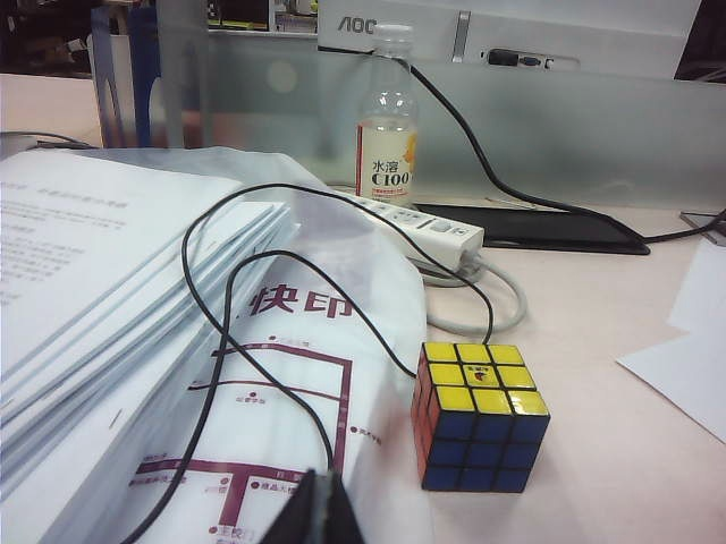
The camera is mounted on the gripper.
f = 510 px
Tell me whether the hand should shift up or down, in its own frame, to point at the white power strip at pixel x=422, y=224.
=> down
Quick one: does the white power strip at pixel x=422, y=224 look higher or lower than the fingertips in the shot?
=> higher
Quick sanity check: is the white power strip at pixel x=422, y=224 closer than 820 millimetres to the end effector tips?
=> yes
